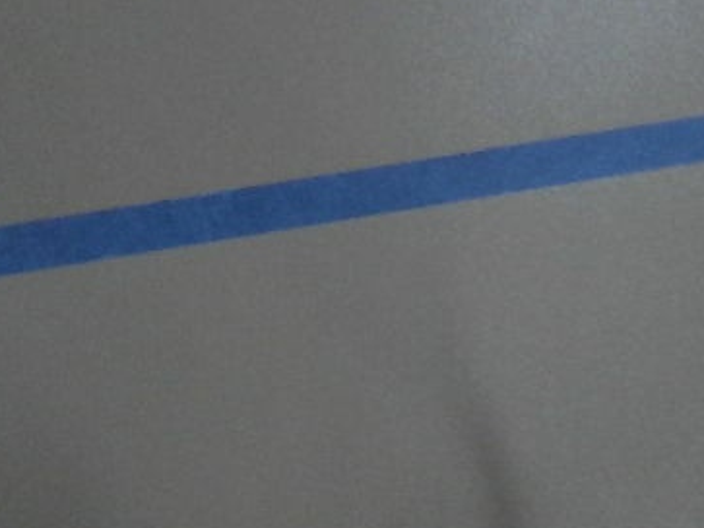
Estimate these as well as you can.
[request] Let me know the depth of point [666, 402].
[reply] 0.177m.
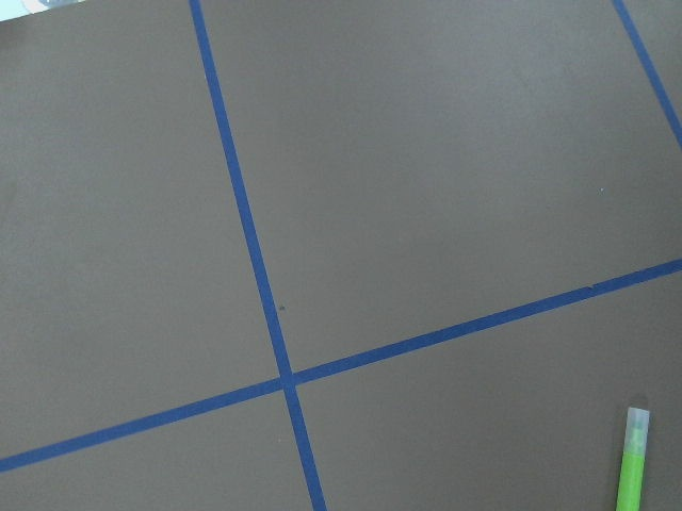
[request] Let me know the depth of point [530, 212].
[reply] 0.448m.
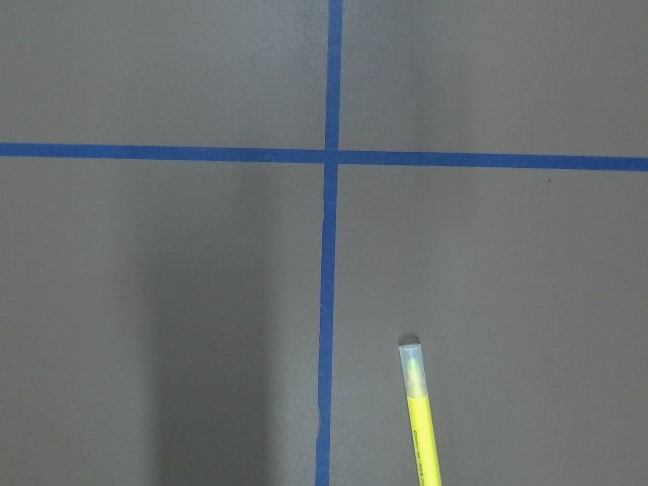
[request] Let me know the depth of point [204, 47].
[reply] 0.348m.
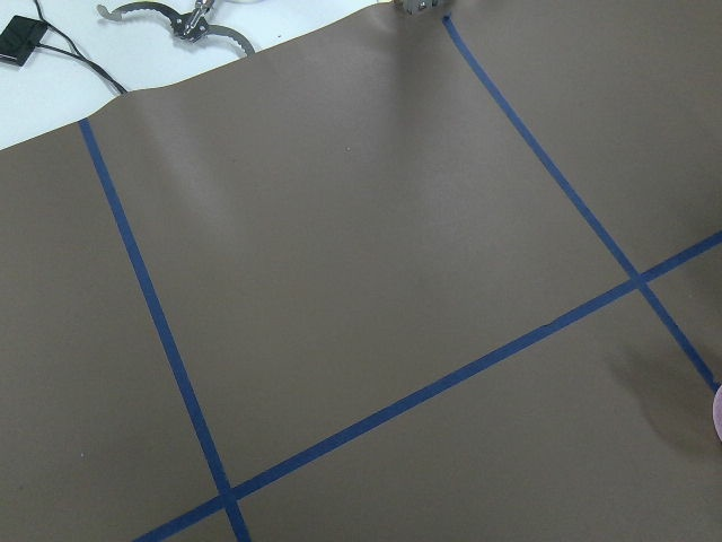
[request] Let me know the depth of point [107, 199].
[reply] 0.507m.
